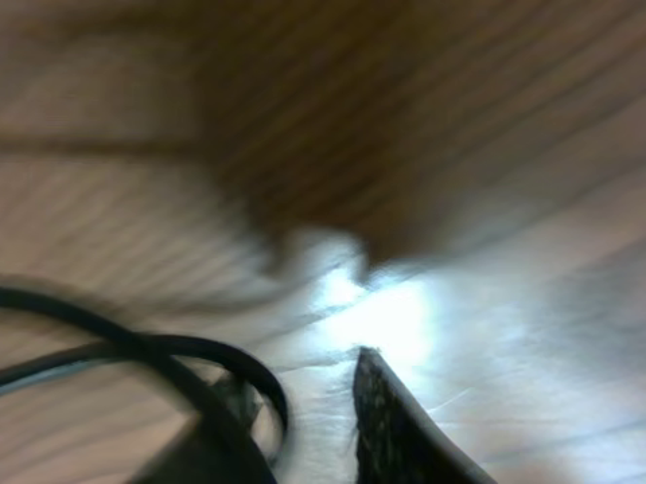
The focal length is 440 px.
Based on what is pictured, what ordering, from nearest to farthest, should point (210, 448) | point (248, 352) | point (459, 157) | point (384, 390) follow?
point (210, 448), point (384, 390), point (459, 157), point (248, 352)

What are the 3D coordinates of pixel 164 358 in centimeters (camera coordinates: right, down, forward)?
(-4.7, 3.4, 12.6)

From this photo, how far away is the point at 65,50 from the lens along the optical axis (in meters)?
0.099

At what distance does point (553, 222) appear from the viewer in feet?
0.339

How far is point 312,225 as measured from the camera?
0.109 m

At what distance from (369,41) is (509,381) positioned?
0.094 metres

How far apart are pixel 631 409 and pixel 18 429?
0.633ft

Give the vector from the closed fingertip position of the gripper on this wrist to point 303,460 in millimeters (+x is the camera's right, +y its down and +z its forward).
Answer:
(-1, 36, 46)

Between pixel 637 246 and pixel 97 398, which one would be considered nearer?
pixel 637 246

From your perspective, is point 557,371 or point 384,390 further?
point 557,371

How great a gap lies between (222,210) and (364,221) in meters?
0.036

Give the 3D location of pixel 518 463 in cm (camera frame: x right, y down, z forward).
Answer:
(5.8, 6.6, 13.2)

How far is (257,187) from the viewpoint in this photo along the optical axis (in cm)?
10.7

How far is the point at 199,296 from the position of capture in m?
0.121

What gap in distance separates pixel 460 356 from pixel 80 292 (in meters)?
0.110

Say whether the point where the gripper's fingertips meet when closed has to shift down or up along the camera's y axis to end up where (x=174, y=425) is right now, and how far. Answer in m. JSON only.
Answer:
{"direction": "down", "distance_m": 0.025}

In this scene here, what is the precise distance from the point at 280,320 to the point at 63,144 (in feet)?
0.240

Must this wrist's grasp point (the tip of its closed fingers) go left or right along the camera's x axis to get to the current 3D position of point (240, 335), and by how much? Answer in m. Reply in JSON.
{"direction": "left", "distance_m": 0.019}

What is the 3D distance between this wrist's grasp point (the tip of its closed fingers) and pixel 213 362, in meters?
0.041

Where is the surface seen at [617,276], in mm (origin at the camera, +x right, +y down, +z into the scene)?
(70, 8, 107)

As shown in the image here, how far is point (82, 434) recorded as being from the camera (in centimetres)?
14.4

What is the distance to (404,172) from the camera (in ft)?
0.335

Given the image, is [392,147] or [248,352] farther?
[248,352]

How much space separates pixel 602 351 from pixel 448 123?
0.072 metres

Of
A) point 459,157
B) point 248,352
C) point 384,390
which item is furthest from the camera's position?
point 248,352

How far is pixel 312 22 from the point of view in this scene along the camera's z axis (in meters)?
0.092

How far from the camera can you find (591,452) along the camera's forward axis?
12.7 centimetres
